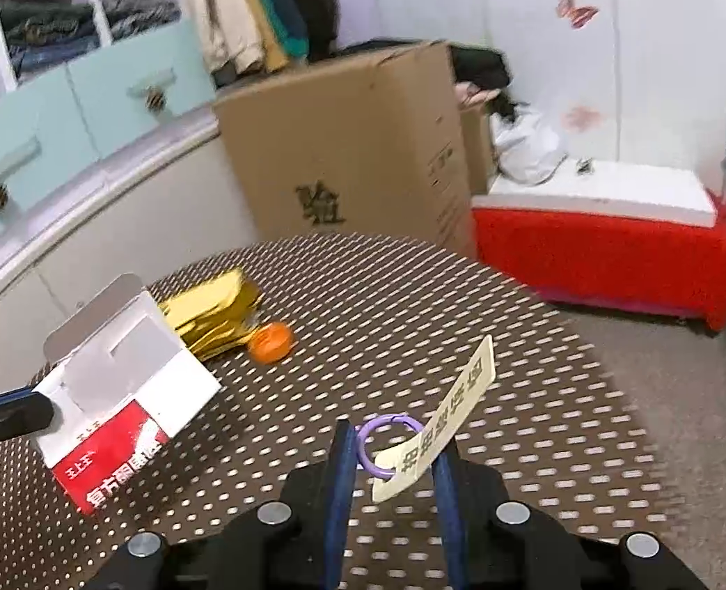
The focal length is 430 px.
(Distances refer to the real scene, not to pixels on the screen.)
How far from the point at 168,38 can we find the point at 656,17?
1.301 meters

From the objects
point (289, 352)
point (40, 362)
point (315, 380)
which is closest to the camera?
point (315, 380)

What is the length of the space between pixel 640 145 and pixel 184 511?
143.7 centimetres

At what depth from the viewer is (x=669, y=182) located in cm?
98.9

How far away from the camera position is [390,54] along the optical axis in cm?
69.7

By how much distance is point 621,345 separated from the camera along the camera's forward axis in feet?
3.491

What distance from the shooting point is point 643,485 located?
0.153m

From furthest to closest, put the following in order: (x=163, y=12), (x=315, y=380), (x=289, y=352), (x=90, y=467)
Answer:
(x=163, y=12) → (x=289, y=352) → (x=315, y=380) → (x=90, y=467)

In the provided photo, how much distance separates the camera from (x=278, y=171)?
89.0cm

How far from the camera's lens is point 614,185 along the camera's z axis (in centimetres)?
102.7

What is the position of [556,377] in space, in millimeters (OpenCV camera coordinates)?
(108, 45, 220)

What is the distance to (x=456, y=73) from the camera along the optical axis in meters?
1.021

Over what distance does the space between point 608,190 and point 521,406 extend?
3.431 feet

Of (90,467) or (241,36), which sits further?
(241,36)

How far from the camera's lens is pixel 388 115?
70.9 cm

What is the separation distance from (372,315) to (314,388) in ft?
0.234

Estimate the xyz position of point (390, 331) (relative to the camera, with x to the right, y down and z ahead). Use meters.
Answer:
(0.019, 0.025, 0.290)

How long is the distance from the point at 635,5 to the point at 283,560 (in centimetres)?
140.8

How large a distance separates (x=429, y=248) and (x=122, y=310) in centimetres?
25.3

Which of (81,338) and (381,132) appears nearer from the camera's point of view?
(81,338)

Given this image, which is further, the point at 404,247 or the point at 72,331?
the point at 404,247

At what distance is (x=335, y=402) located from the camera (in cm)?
25.0

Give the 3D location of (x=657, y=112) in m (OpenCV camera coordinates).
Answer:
(0.878, -0.579, 0.993)
